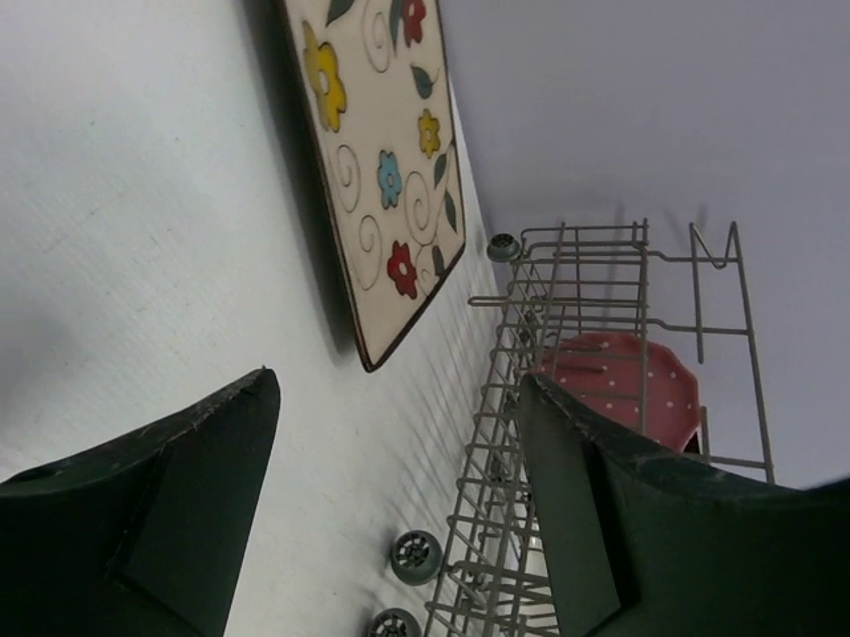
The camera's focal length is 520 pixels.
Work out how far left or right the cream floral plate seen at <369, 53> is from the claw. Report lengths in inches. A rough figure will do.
1 in to the left
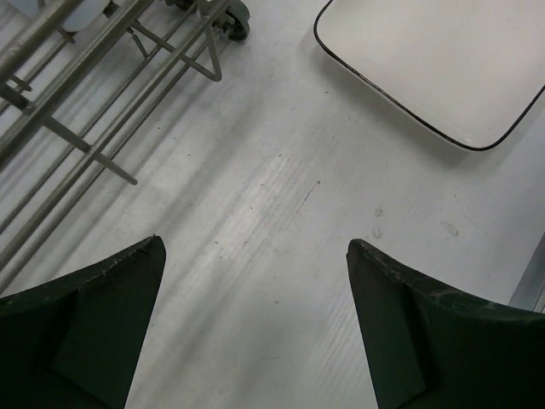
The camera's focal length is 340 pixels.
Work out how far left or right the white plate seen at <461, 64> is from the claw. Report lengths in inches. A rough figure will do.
6 in to the right
